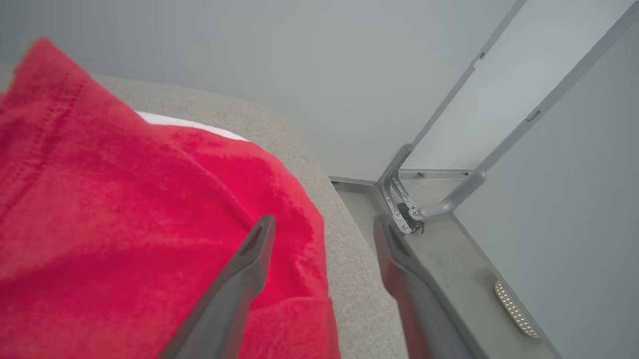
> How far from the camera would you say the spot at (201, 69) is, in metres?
0.473
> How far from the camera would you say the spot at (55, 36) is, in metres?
0.362
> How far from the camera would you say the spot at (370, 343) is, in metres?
0.134
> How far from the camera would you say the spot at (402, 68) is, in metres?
0.612
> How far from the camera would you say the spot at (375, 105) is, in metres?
0.670
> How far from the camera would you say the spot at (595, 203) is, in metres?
0.493
